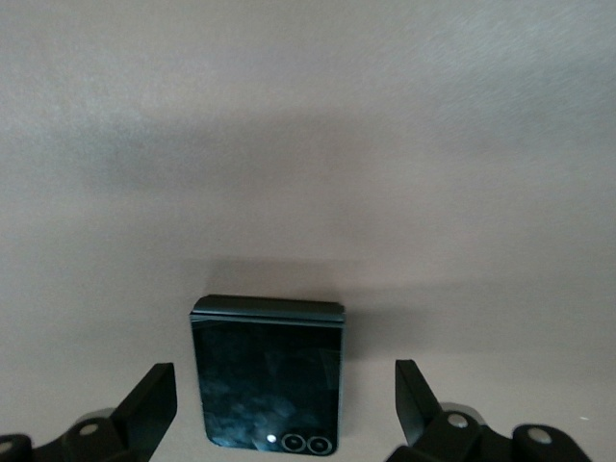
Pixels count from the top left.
* **depth to the point at (0, 252) (mm):** 183
* **range to the black folded phone (mm):** 173
* **the point at (407, 246) observed depth (mm):** 163
